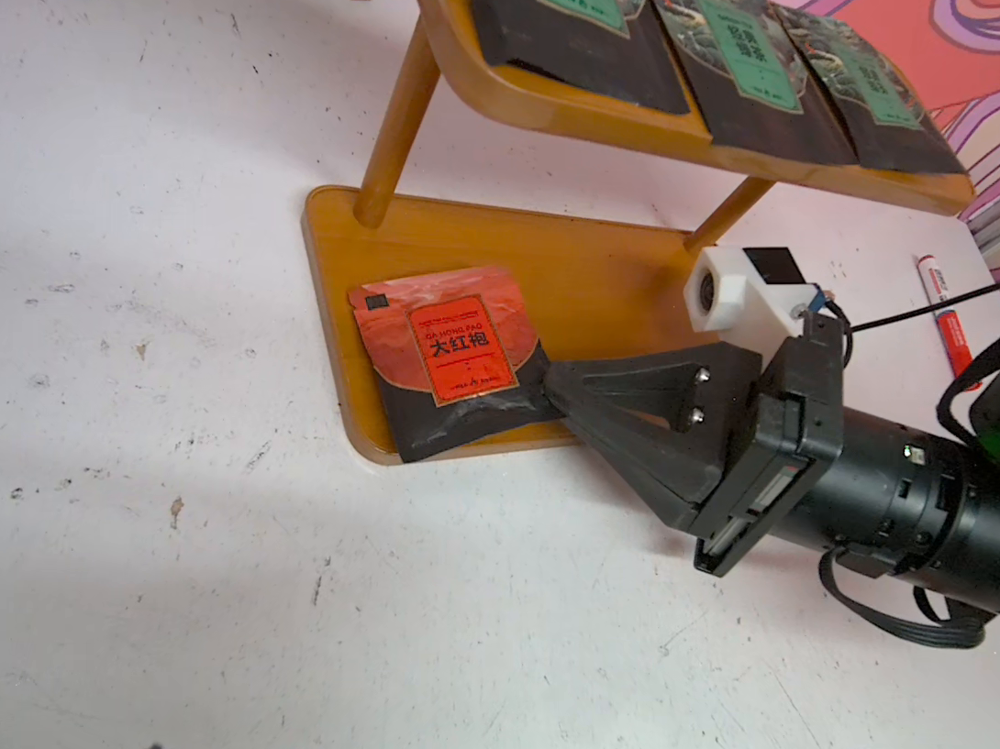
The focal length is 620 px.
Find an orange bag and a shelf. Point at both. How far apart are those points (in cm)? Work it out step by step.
Orange bag: at (454, 353), depth ≈ 27.1 cm
Shelf: at (548, 253), depth ≈ 35.2 cm
Offset across the image ≈ 8.2 cm
Depth offset = 35.2 - 27.1 = 8.1 cm
Distance = √(offset across the image² + depth offset²) = √(8.2² + 8.1²) = 11.5 cm
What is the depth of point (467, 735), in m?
0.232
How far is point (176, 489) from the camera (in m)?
0.222
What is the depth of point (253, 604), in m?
0.217
